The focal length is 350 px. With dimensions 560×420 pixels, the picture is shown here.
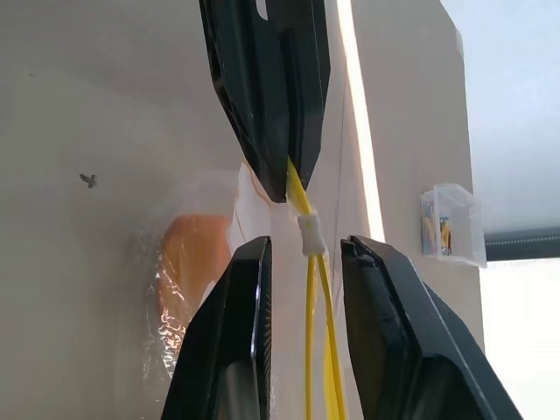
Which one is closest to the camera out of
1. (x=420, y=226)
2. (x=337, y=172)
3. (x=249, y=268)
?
(x=249, y=268)

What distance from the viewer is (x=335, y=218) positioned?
0.34 m

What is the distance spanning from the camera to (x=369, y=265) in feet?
0.25

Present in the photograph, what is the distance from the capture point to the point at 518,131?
861mm

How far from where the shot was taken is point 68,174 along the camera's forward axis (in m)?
0.18

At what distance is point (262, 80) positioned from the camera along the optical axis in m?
0.09

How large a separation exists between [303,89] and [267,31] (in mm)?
18

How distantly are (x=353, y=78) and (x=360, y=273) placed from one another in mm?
394

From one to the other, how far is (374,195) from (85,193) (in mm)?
317

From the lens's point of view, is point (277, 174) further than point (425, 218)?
No

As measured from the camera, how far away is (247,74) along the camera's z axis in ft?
0.29

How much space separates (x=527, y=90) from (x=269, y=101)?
104.4 centimetres

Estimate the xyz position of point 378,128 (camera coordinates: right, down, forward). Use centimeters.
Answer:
(13.6, -10.7, 44.4)

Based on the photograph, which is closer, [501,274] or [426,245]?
[426,245]

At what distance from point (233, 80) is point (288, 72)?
16 mm

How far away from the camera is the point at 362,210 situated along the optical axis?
385 mm

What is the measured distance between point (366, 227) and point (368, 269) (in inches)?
12.60

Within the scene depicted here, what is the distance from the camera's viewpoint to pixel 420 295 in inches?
2.54

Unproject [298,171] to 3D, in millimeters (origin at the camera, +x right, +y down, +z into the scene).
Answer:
(8, -12, 107)

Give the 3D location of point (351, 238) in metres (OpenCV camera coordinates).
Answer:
(0.020, 0.007, 0.089)

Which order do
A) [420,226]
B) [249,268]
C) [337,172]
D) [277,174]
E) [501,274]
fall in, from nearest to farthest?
[249,268] → [277,174] → [337,172] → [420,226] → [501,274]

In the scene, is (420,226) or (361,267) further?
(420,226)

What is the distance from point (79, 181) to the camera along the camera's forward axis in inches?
7.14
